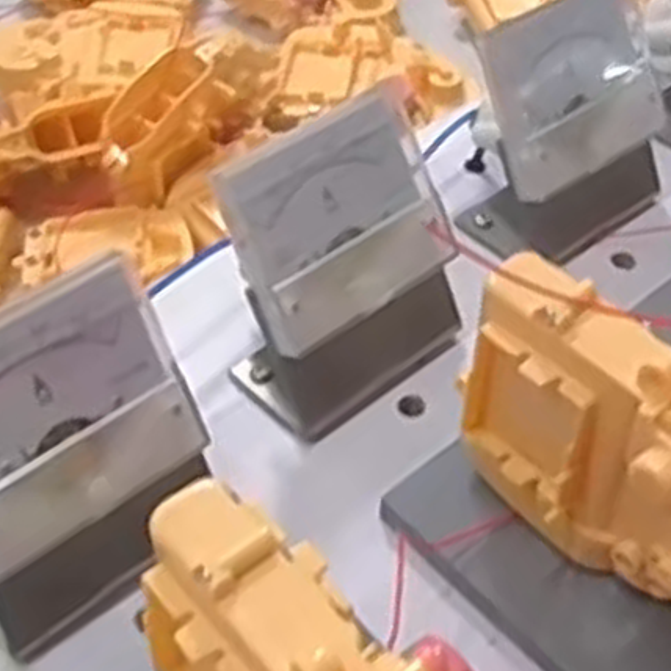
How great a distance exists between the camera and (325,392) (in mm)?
332

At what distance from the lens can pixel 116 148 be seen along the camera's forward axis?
448mm

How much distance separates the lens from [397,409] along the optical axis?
13.57 inches

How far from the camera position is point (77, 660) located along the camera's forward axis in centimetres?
28.7

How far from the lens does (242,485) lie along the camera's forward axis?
324 millimetres

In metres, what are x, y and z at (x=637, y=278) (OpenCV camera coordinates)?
(0.102, -0.019, 0.385)

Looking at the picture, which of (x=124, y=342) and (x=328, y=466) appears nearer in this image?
(x=124, y=342)

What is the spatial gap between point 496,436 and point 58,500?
11.1 centimetres

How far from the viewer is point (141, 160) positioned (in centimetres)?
44.9

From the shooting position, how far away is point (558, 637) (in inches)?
11.34

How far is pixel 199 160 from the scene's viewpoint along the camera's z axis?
1.568ft

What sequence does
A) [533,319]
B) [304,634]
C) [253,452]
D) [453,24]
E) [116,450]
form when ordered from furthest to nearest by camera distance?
[453,24] → [253,452] → [116,450] → [533,319] → [304,634]

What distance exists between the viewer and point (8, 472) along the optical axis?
0.888 ft

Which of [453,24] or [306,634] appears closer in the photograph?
[306,634]

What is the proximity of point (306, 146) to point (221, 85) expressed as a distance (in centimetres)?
16.5

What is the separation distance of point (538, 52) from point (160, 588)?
21.5cm

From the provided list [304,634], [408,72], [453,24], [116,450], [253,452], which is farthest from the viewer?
[453,24]

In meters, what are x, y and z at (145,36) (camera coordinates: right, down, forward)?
(-0.092, -0.144, 0.546)

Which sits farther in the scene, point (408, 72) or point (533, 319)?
point (408, 72)

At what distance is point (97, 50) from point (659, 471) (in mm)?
382

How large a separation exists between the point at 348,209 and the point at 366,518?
0.087 meters

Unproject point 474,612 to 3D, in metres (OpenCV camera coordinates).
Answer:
(0.036, 0.071, 0.300)

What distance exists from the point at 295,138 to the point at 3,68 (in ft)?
0.857
